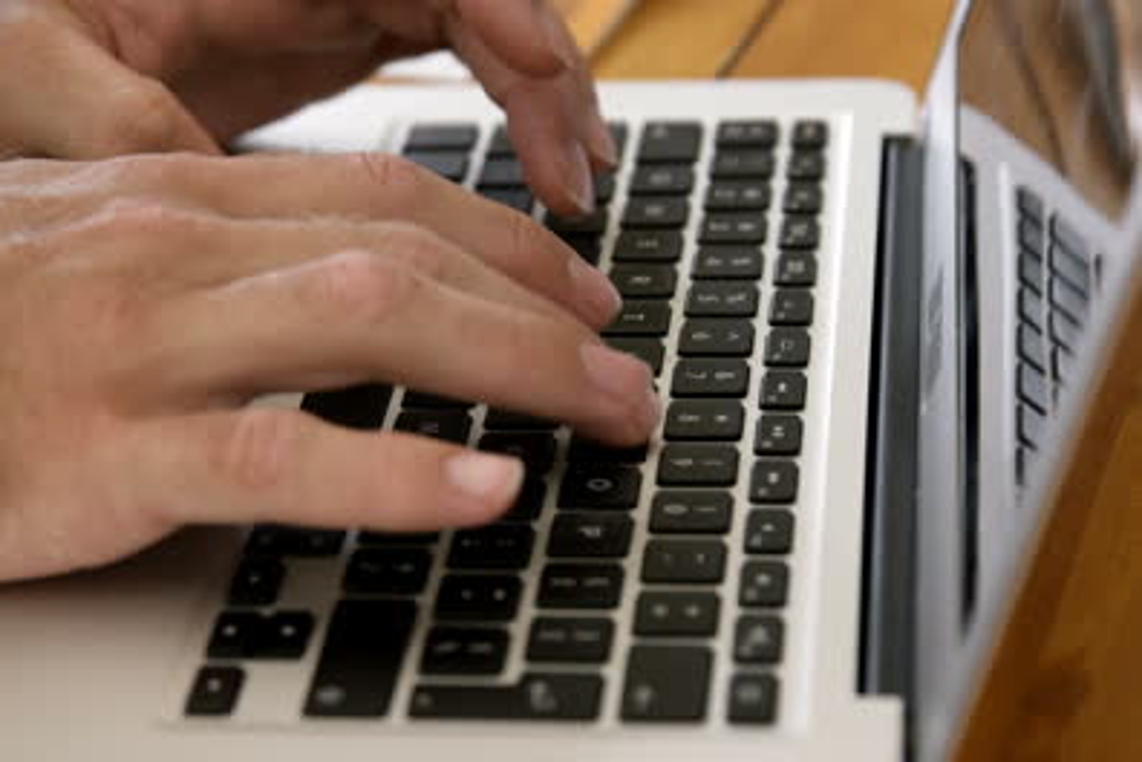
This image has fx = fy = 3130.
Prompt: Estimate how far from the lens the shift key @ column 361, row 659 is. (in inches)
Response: about 24.6 inches

